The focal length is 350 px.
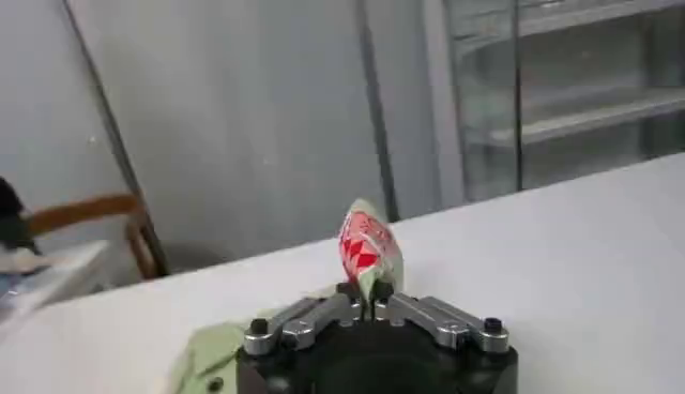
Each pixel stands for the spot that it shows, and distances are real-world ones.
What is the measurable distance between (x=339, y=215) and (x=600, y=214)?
1466 millimetres

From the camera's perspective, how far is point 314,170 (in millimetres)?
1831

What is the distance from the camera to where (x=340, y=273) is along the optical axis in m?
0.490

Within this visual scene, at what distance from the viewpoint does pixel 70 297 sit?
0.648m

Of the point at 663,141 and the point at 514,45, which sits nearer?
the point at 514,45

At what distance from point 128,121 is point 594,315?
1.859 meters

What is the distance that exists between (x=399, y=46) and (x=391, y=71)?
0.399 feet

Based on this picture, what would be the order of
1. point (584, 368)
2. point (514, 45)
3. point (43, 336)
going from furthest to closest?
point (514, 45), point (43, 336), point (584, 368)

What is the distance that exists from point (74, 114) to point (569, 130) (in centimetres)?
207.9

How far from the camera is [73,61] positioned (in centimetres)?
153.5

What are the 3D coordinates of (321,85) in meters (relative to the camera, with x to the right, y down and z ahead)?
(-0.107, -0.568, 1.725)

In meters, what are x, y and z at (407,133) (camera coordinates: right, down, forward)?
(0.333, -0.356, 1.849)

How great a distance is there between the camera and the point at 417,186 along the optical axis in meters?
1.941

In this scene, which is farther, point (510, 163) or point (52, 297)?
point (510, 163)

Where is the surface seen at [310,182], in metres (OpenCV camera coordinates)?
(-0.170, -0.098, 1.844)

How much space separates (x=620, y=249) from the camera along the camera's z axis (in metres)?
0.421

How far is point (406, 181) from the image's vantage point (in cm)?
192.1

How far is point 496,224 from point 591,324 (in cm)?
23.1

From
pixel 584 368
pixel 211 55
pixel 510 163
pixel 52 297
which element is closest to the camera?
pixel 584 368

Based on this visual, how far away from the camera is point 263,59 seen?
1653 millimetres

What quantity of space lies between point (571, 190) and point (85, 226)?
80.33 inches

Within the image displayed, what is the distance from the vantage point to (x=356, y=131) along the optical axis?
1810 millimetres
